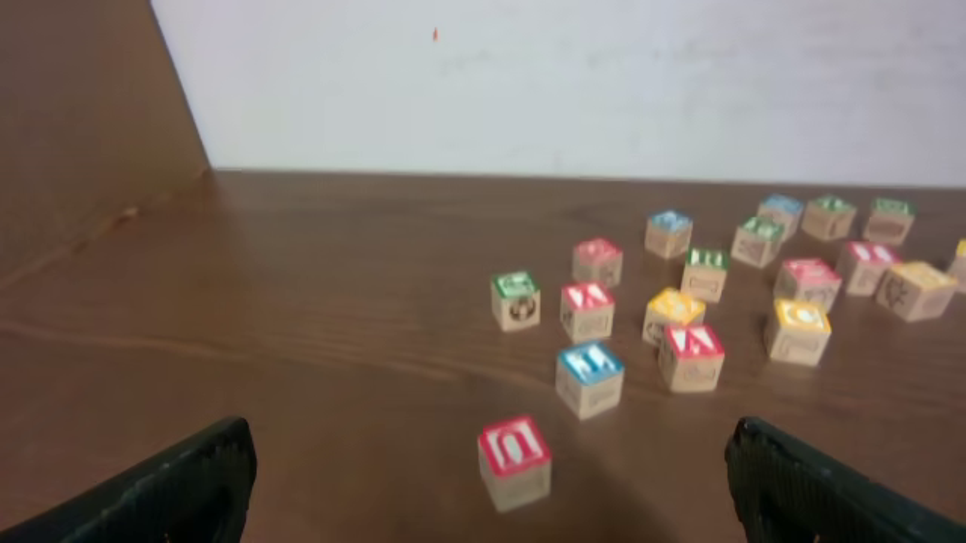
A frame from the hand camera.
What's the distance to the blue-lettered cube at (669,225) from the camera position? 0.429 metres
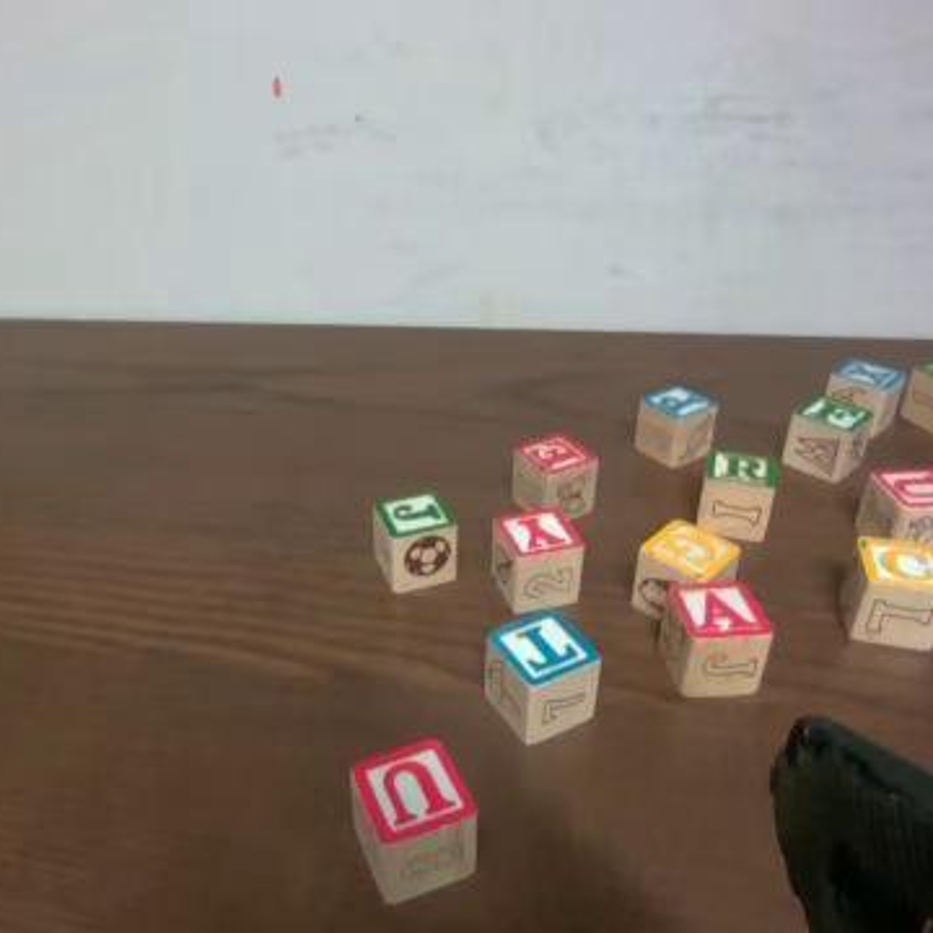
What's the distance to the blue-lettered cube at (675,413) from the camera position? 0.430 metres
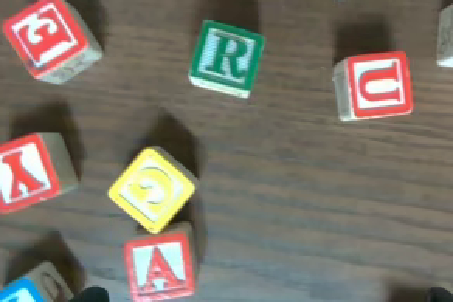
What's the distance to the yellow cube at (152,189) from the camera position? 0.234 metres
